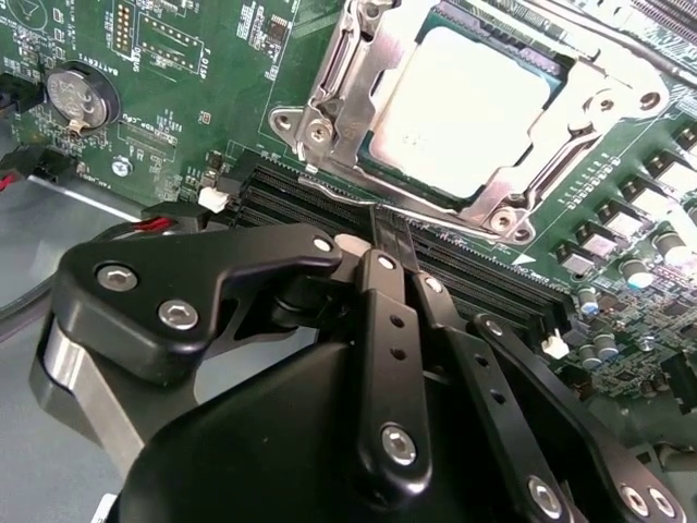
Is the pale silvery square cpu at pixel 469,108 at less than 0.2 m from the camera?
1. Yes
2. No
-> 1
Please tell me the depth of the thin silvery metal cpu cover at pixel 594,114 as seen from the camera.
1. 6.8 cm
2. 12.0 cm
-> 2
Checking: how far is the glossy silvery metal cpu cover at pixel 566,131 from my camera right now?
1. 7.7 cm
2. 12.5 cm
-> 2
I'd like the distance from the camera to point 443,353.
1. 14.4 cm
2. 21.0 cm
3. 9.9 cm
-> 3
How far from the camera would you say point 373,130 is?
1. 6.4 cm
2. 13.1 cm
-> 2
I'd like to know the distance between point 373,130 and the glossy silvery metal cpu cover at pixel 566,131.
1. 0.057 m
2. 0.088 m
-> 1
